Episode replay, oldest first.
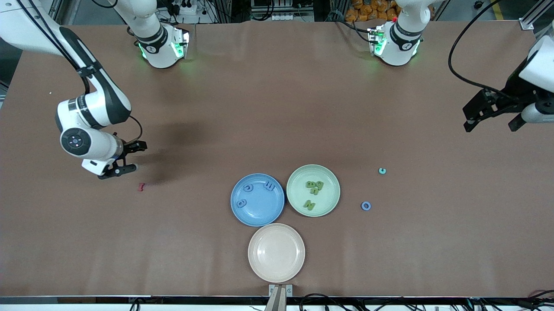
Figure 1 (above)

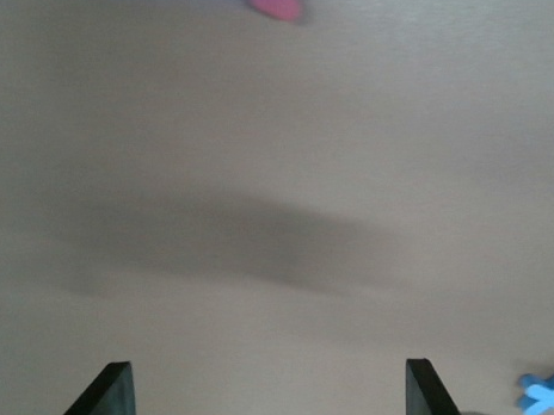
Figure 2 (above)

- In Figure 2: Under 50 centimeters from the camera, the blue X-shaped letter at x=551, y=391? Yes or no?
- Yes.
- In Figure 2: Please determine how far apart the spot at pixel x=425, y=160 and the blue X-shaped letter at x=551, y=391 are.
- 15.3 centimeters.
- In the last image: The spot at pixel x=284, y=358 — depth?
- 23.4 centimeters.
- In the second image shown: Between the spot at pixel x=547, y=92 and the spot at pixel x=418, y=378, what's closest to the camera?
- The spot at pixel x=418, y=378.
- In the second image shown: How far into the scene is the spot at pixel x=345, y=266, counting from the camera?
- 21.0 centimeters.
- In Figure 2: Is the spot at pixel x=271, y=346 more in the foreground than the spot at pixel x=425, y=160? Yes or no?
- No.
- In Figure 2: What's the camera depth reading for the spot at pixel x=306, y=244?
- 20.5 centimeters.
